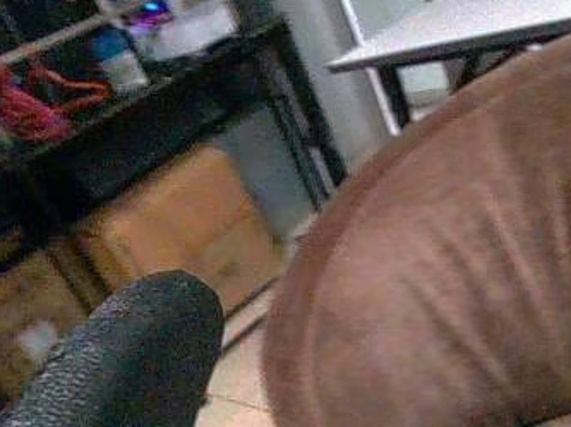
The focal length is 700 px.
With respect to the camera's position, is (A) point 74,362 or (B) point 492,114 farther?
(B) point 492,114

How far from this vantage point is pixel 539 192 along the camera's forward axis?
66.9 cm

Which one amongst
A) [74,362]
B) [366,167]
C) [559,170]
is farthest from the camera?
[366,167]

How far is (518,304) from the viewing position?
679 millimetres

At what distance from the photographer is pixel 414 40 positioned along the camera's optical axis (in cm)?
101.3

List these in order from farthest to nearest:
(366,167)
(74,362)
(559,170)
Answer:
(366,167)
(559,170)
(74,362)

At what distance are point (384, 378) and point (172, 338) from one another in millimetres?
603

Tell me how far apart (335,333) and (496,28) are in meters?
0.47

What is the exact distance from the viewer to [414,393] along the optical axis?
0.67m

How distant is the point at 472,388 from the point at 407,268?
141mm

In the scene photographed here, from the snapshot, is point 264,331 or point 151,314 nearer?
point 151,314

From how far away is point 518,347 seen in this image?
26.95 inches

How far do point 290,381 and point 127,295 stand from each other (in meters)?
0.60

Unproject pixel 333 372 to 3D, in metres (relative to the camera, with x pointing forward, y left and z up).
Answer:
(0.658, -0.046, -0.152)

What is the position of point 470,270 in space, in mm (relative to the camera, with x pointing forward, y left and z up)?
(680, -184, -56)

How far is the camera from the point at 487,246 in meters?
0.68

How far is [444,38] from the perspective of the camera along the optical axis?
0.94 m

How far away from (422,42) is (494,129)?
32.0cm

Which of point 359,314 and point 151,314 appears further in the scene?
point 359,314

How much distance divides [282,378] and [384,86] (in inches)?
21.76

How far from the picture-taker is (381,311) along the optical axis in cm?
67.1

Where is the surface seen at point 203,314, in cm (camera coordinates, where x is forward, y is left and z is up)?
(9.6, 1.1, -1.4)

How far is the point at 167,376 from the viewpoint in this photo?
82 millimetres
